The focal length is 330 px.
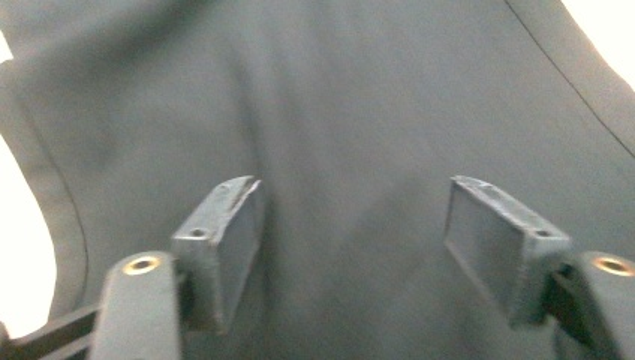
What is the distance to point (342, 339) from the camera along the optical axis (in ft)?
0.393

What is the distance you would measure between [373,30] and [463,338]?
148mm

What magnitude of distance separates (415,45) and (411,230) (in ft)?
0.328

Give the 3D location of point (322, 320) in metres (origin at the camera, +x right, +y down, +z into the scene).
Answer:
(0.002, 0.052, 0.122)

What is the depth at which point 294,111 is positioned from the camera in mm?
152

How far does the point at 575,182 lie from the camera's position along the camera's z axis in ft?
0.475

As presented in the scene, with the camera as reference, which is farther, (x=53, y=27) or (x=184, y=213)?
(x=53, y=27)

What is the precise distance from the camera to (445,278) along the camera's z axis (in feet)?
0.386

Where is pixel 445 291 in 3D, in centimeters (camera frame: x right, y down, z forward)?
(4.7, 4.1, 12.0)

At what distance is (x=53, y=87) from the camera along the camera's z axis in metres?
0.150

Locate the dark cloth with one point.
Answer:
[337,90]

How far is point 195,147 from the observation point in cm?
14.8

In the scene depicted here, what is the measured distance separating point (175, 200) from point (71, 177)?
52 millimetres

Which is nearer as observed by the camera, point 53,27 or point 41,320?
point 41,320

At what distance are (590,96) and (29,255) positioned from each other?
0.263 m

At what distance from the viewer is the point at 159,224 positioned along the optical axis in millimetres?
126

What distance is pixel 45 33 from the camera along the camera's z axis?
0.162 meters
